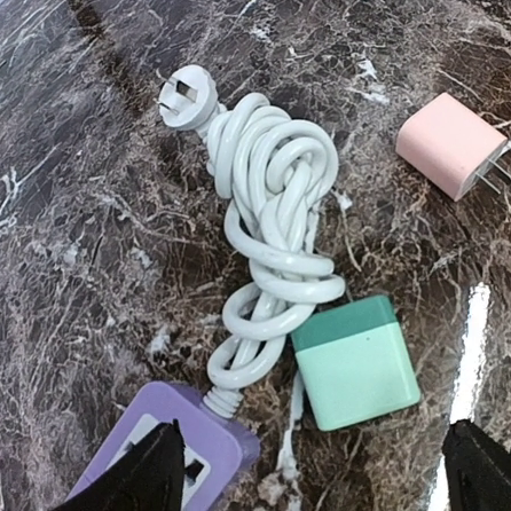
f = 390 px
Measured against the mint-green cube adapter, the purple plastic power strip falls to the left in the image.
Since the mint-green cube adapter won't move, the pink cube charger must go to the left in the image to meet it.
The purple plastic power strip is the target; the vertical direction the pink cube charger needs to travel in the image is down.
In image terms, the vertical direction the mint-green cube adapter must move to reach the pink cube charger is up.
